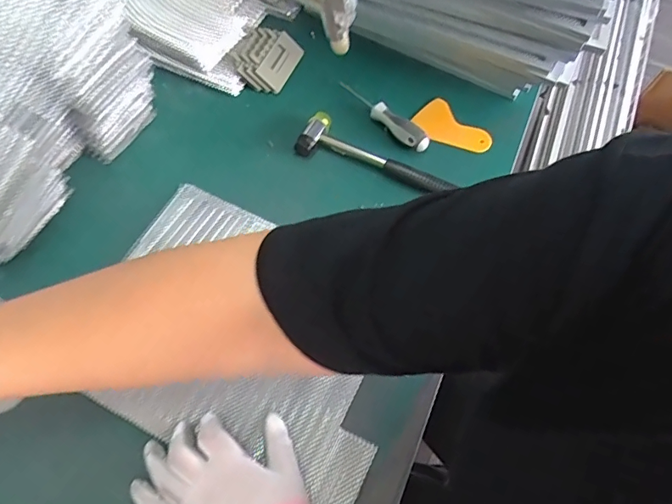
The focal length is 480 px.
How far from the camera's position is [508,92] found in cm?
66.2

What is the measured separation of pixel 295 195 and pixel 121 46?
244 millimetres

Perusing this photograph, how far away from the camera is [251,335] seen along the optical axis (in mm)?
273

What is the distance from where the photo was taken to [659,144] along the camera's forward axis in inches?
8.28

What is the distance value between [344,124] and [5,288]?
1.440ft

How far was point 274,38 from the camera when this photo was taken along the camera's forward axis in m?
0.642

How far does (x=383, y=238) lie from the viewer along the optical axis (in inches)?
10.19

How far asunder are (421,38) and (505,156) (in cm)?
24.8

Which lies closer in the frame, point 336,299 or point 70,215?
point 336,299

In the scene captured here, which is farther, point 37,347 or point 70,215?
point 70,215

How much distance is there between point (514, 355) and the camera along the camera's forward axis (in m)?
0.233

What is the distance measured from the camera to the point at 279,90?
2.141 ft

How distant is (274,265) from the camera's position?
264 millimetres

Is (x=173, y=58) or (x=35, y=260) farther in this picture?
(x=173, y=58)

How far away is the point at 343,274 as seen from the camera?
252 mm

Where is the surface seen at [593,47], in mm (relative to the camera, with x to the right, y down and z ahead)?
(281, -223, 529)

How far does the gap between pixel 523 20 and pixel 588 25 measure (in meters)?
0.067

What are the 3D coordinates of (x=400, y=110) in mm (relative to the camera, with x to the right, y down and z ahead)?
(109, -240, 823)

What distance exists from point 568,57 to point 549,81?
0.032 metres

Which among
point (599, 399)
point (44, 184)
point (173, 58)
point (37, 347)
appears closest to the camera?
point (599, 399)

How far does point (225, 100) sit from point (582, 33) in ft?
1.426

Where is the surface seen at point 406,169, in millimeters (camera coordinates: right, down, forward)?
(85, -100, 587)

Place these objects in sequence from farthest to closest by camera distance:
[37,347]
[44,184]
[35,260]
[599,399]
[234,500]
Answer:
[35,260]
[44,184]
[234,500]
[37,347]
[599,399]
